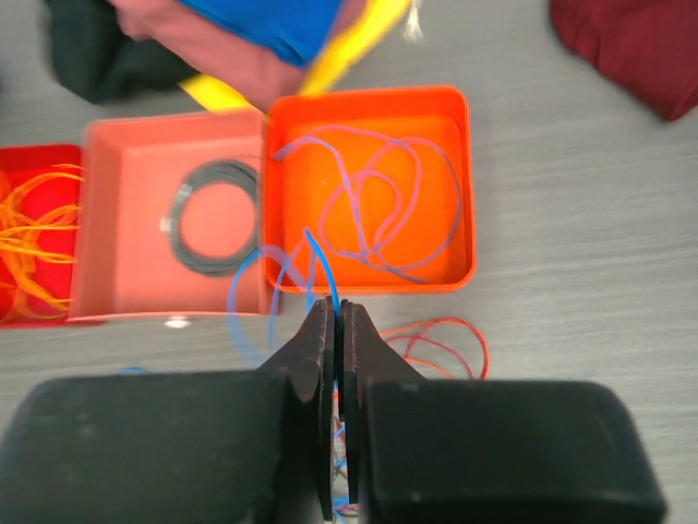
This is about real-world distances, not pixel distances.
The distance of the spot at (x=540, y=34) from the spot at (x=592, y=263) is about 9.5 in.
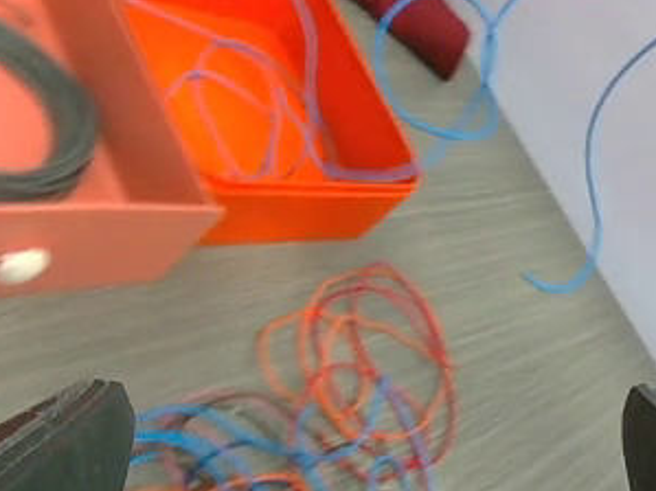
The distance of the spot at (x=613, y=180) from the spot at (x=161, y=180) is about 20.0 in.
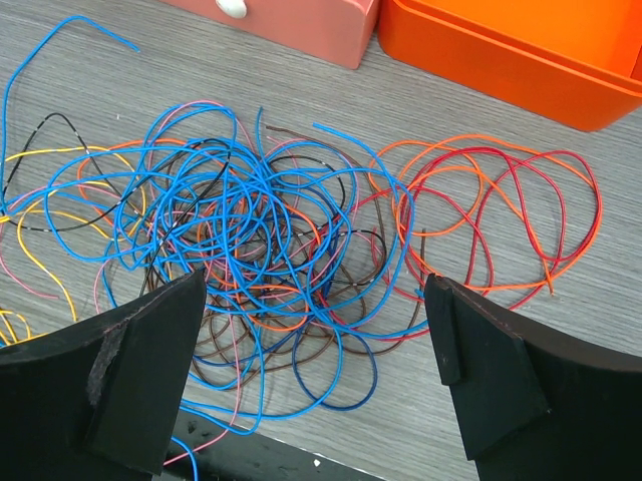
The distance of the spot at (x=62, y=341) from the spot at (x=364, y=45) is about 10.2 in.
